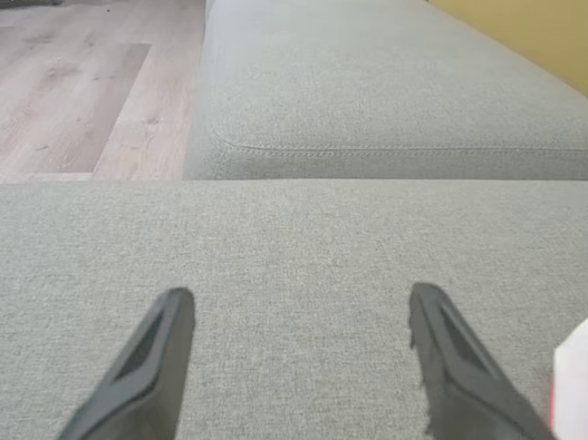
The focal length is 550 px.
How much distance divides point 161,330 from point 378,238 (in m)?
0.28

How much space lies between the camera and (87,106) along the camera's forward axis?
1660mm

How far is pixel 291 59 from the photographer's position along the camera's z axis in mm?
793

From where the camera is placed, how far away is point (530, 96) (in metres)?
0.71

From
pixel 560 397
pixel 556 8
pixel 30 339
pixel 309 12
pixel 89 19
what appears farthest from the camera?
pixel 89 19

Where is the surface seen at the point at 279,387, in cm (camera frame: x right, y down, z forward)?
(-0.6, 7.7, 24.5)

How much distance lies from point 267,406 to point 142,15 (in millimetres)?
2954

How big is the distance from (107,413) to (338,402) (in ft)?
0.59

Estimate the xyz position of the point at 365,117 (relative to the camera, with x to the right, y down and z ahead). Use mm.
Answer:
(83, -118, 639)

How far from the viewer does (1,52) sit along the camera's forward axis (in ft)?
7.04

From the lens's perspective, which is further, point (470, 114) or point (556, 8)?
point (556, 8)

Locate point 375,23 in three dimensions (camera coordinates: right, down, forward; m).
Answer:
(0.148, -0.353, 1.001)

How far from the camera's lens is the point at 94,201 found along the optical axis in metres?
0.41

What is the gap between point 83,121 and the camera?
5.077ft

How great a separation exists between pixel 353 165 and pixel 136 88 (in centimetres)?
138.3

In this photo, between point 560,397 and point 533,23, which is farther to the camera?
point 533,23

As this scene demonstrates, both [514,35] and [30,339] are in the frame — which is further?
[514,35]

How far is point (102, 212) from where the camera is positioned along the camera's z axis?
39.3 cm

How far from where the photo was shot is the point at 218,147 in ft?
2.05

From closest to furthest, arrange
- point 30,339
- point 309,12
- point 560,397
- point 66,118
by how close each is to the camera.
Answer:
point 560,397 → point 30,339 → point 309,12 → point 66,118

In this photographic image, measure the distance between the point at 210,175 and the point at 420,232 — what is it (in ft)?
1.06

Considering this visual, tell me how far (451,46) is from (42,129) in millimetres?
1112

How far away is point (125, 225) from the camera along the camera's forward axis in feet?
1.23
